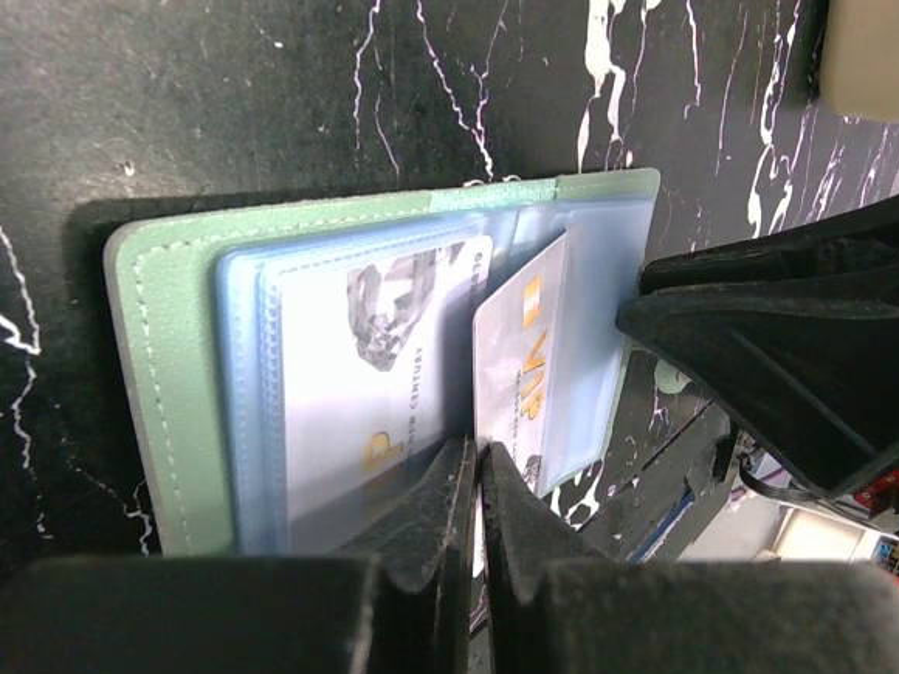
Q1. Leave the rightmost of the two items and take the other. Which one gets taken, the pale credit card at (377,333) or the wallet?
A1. The wallet.

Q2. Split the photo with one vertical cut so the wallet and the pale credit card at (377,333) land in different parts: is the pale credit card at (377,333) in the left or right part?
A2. Right.

